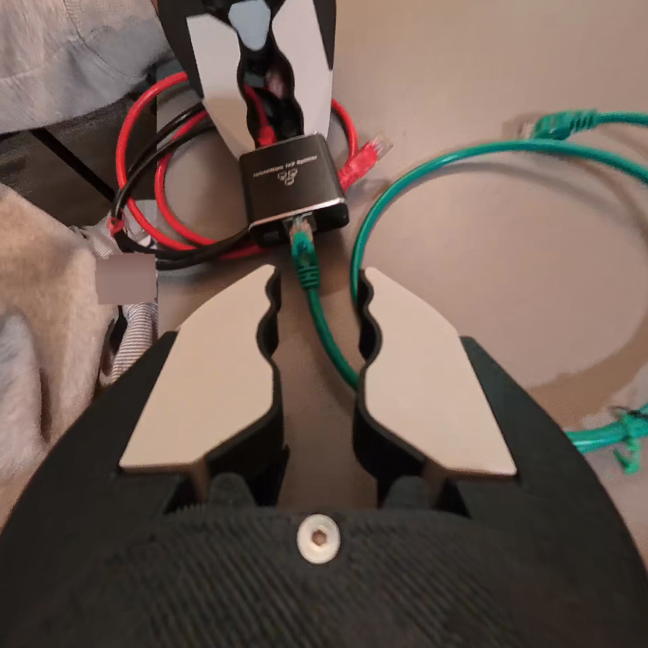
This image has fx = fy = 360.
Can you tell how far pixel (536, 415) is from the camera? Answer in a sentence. That's 7.7 cm.
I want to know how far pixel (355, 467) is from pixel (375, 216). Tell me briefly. Close to 13.6 cm.
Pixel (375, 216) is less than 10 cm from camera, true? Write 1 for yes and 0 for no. 0
